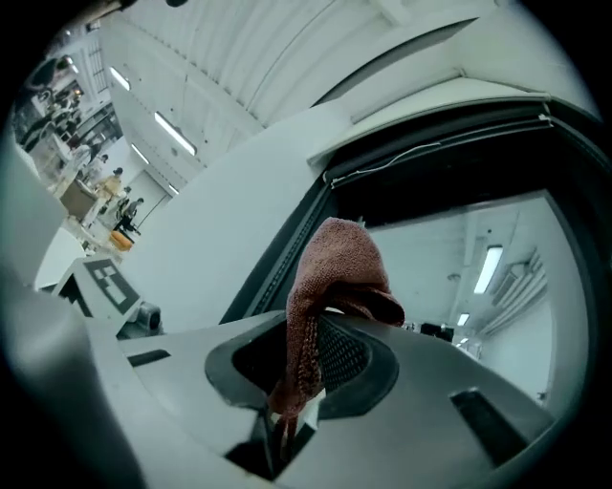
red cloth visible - yes
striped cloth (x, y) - not found
